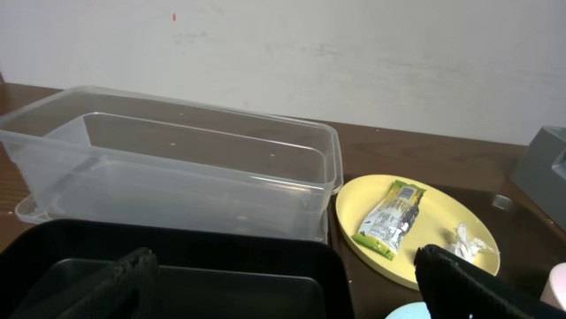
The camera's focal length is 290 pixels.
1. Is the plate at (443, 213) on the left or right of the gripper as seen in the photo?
Right, that's it.
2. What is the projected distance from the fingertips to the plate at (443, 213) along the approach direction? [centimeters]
Still 23.6 centimeters.
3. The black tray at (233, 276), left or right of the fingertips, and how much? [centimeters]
About 4.9 centimeters to the left.
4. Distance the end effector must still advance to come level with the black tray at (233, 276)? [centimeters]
That'd be 12.2 centimeters.
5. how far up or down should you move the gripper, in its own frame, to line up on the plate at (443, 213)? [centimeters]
Go 15.6 centimeters down.
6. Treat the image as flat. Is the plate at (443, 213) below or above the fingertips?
In the image, the plate at (443, 213) is above the fingertips.
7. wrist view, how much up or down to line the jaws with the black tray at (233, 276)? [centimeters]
Should be 14.3 centimeters down.
